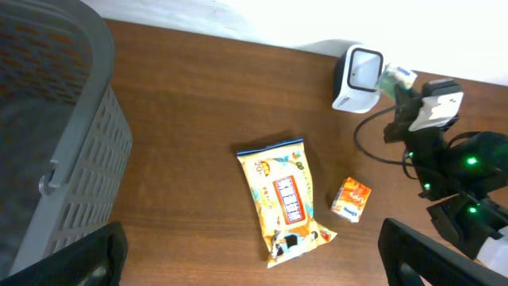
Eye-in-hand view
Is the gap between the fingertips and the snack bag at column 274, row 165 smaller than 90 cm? yes
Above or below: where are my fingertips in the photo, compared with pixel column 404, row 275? above
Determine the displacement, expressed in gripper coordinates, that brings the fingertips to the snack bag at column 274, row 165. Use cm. right by 3.6 cm, down by 18.5 cm and forward by 35.8 cm
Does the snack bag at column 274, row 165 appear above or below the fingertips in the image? above
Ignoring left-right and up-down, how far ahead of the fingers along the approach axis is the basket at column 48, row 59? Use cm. 28.1 cm
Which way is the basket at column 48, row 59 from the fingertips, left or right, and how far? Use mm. left by 275 mm
